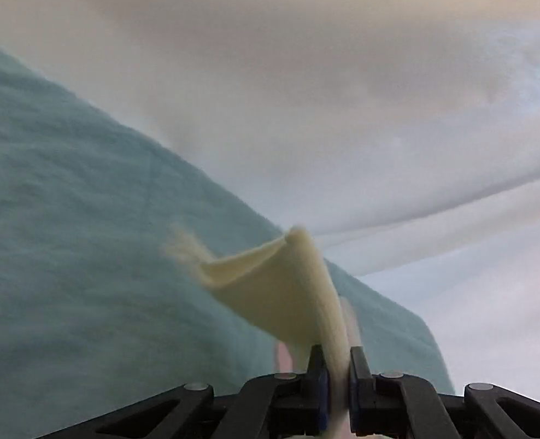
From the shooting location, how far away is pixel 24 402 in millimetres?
116

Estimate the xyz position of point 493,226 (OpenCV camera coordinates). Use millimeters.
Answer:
(221, 3, 369)

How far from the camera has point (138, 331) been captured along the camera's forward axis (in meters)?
0.176

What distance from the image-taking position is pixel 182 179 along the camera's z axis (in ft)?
0.856

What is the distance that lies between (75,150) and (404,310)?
15.67 inches

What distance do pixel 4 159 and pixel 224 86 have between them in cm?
14.3

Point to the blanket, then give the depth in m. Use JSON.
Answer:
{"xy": [16, 236], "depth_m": 0.148}

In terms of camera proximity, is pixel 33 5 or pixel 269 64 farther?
pixel 269 64

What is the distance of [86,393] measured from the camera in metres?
0.139

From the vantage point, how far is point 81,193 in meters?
0.189

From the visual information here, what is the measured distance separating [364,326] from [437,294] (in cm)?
16.6

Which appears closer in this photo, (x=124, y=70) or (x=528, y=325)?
(x=124, y=70)

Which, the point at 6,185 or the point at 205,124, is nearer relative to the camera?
the point at 6,185

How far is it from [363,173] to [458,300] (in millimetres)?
259

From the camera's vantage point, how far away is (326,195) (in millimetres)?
325

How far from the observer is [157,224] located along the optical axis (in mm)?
222

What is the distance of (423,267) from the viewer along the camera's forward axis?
45.0 centimetres

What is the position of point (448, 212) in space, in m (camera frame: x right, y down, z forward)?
(0.161, -0.008, 0.348)
